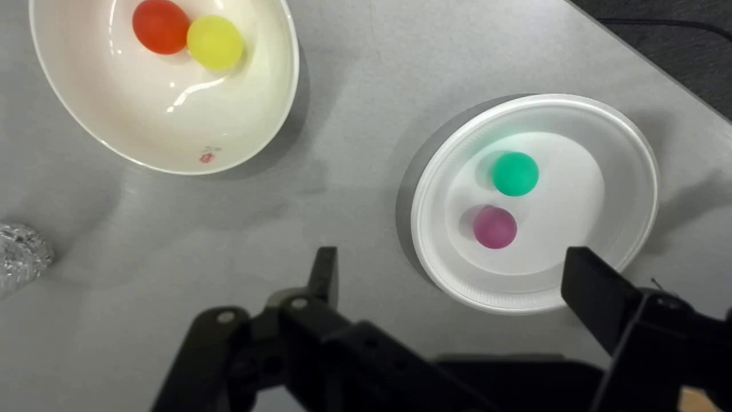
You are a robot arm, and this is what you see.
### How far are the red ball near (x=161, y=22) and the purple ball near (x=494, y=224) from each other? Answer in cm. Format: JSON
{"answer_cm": 31.0}

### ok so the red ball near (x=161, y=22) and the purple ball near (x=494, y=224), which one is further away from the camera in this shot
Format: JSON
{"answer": "purple ball"}

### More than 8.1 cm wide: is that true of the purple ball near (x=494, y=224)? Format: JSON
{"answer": false}

